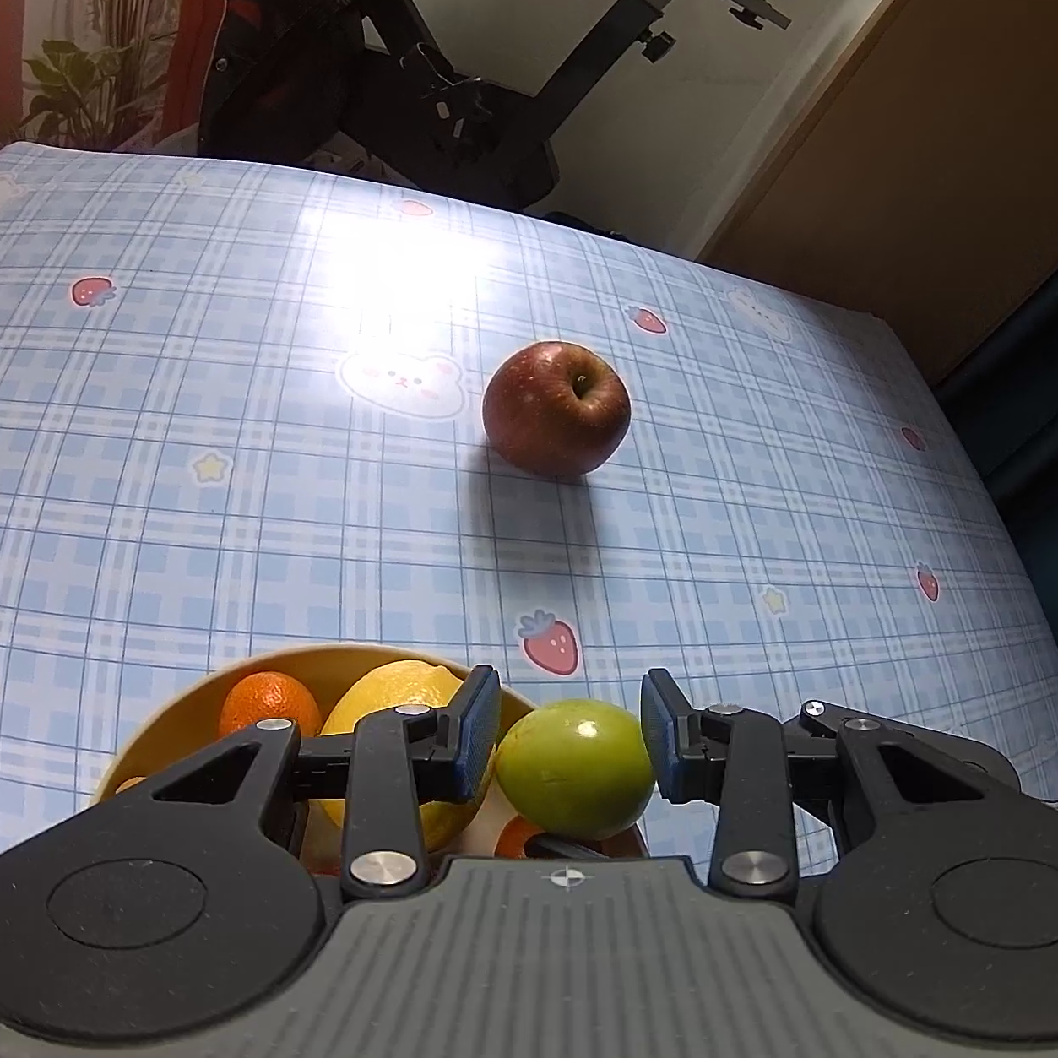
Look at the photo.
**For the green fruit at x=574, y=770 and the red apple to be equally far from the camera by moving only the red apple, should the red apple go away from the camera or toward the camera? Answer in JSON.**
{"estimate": "toward the camera"}

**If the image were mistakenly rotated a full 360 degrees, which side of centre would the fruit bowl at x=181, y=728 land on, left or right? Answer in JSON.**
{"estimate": "left"}

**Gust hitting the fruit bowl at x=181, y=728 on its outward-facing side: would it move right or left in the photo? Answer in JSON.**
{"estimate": "right"}

